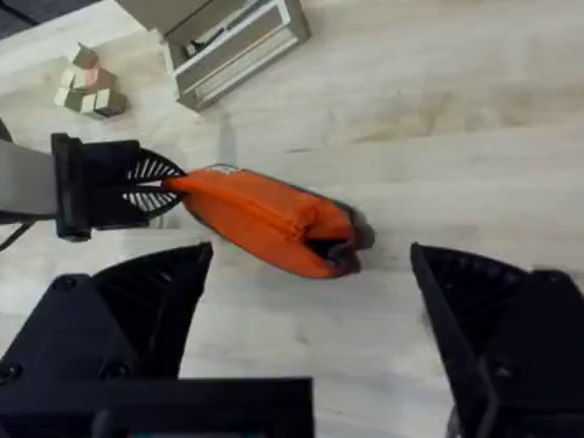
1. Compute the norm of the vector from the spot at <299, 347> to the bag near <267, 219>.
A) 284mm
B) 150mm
B
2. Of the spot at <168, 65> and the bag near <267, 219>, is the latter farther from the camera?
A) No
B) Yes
A
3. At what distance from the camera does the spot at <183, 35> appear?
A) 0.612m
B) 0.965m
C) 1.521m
A
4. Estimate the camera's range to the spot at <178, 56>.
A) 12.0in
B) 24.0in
B
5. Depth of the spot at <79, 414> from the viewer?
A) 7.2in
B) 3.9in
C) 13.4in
B
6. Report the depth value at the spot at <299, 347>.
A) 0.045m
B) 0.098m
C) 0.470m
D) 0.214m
C
